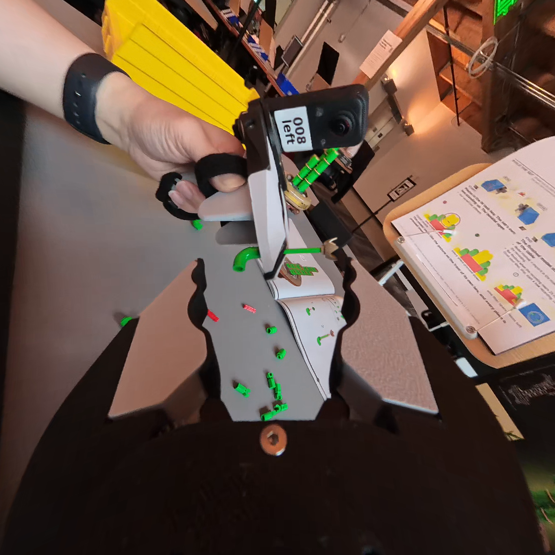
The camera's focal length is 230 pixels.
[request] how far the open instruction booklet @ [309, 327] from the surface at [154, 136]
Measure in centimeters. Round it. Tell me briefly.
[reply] roughly 26 cm
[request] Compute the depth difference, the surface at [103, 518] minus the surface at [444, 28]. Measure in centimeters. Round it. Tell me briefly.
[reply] Looks like -402 cm.
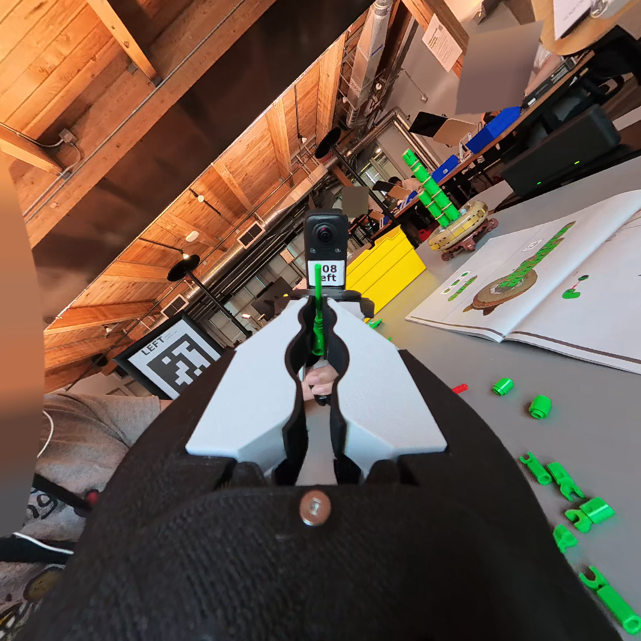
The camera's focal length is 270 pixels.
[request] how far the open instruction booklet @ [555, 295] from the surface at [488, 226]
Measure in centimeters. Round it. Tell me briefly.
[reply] roughly 29 cm
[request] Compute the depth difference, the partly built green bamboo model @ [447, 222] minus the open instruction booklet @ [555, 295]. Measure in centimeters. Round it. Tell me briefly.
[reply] Looks like 25 cm.
